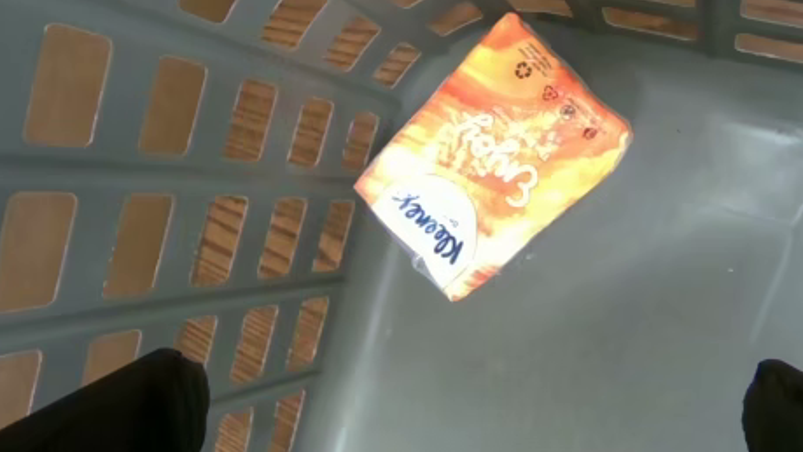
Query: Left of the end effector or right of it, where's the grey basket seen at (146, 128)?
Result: Left.
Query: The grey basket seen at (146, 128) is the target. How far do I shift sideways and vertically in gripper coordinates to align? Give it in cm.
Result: Left 7.3 cm, then up 2.7 cm.
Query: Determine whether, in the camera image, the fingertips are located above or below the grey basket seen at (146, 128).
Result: Below.
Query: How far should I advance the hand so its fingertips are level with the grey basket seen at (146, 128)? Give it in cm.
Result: 5.0 cm.
